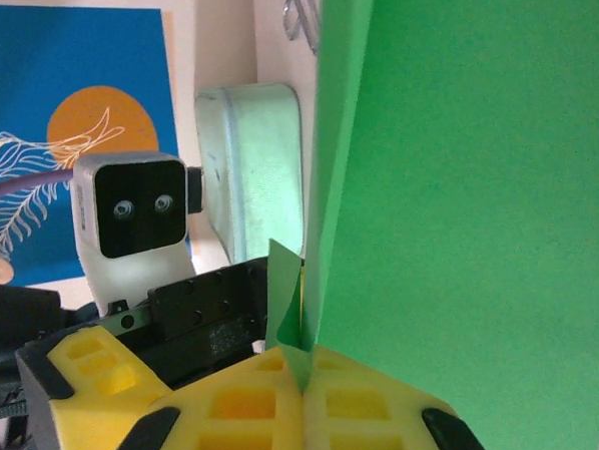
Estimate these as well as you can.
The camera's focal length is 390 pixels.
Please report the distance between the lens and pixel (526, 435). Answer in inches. From where the picture was taken, pixel (526, 435) is about 6.8 in away.
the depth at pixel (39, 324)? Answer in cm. The camera is separated from pixel (39, 324) by 20.3 cm.
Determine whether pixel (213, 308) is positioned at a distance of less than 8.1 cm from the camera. No.
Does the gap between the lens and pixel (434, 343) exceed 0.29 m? No.
